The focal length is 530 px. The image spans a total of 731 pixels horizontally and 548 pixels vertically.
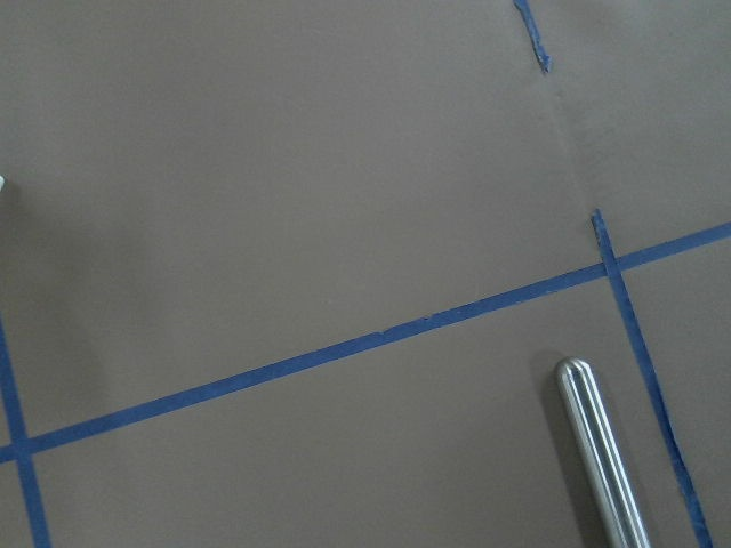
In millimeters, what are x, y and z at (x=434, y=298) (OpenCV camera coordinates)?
(46, 14, 357)

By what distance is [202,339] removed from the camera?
0.34 m

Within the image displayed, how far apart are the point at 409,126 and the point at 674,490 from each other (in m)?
0.30

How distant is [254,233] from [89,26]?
7.23 inches

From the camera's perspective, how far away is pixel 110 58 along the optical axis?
1.185ft

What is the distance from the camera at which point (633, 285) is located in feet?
1.21

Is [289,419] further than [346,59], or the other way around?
[346,59]

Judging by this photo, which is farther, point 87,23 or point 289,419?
point 87,23

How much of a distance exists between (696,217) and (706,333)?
0.08m

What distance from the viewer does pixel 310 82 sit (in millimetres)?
369

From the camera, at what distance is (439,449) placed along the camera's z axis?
345 millimetres

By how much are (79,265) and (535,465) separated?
1.061 feet

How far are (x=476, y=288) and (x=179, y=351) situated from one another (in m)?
0.20

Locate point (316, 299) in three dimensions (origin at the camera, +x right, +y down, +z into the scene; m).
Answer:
(-0.033, 0.015, 0.351)

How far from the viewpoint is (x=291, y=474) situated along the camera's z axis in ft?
1.10

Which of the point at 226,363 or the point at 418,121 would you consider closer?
the point at 226,363

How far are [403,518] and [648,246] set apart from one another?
0.818 ft

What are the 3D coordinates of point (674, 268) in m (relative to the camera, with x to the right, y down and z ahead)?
(0.216, -0.006, 0.371)

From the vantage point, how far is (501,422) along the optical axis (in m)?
0.35

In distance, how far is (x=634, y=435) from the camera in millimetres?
355

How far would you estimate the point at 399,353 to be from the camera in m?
0.35
